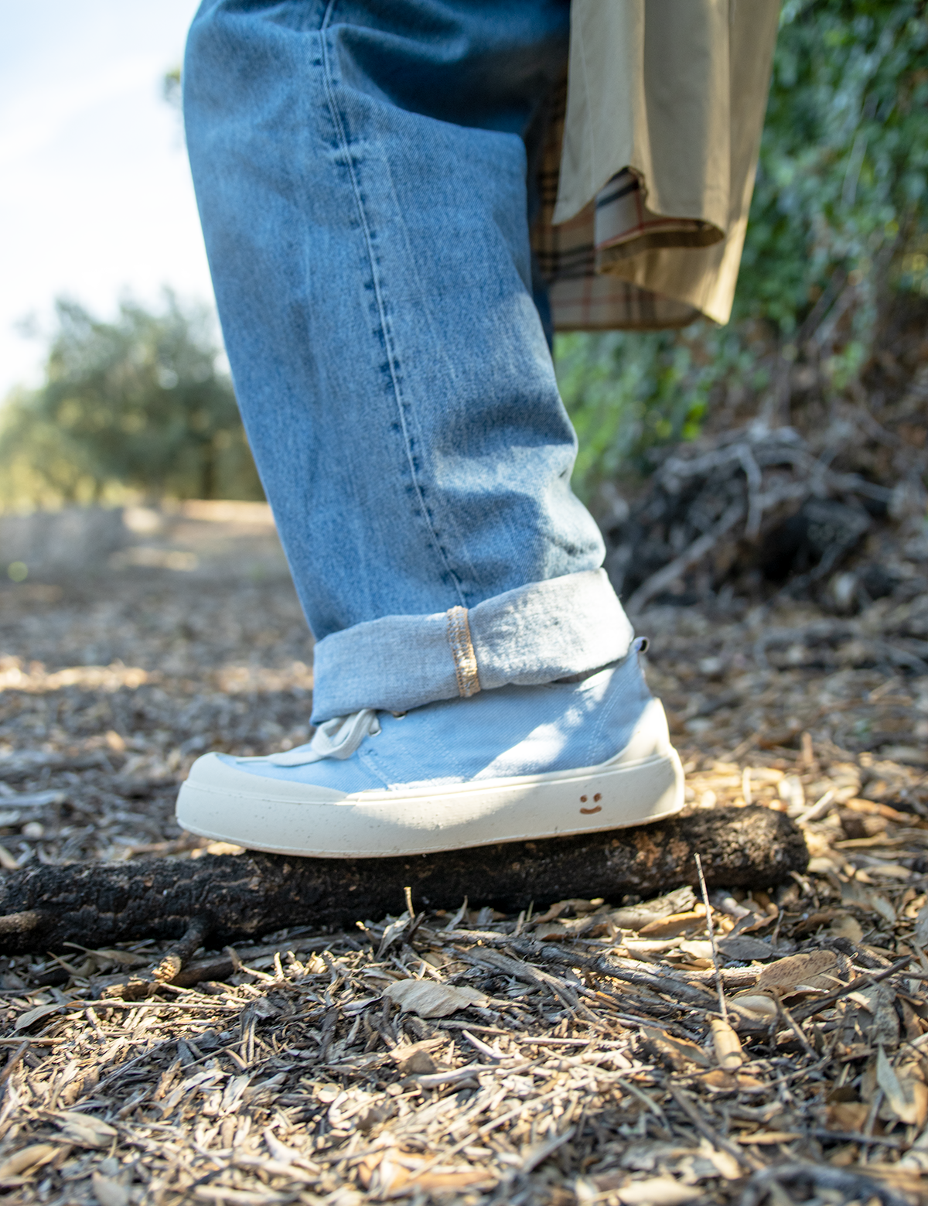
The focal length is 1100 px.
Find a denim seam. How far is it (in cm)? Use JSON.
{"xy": [377, 295], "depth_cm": 59.5}
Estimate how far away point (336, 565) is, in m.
0.629
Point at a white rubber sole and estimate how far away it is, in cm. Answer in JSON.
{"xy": [434, 808], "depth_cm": 59.6}
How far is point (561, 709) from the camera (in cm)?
61.9
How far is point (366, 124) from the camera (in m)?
0.587
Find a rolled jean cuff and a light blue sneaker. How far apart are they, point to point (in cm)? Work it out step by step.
Rolled jean cuff: at (472, 647), depth ≈ 59.7 cm
Light blue sneaker: at (452, 772), depth ≈ 60.3 cm
Difference in the image plane ≈ 7.0 cm
Depth difference = 60.3 - 59.7 = 0.6 cm
Distance = √(difference in the image plane² + depth difference²) = √(7.0² + 0.6²) = 7.0 cm
